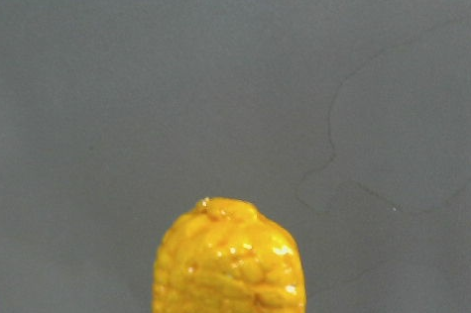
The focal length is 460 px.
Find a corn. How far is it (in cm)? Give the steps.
Position in the image: (230, 301)
Edges: (154, 284), (303, 284)
Apparent span = 303 - 154 = 149 px
Real span ≈ 4.5 cm
Distance = focal length · real span / apparent span = 460 · 4.5 / 149 = 13.9 cm
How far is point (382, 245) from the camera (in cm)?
19.8
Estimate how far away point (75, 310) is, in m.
0.211
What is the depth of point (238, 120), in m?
0.202
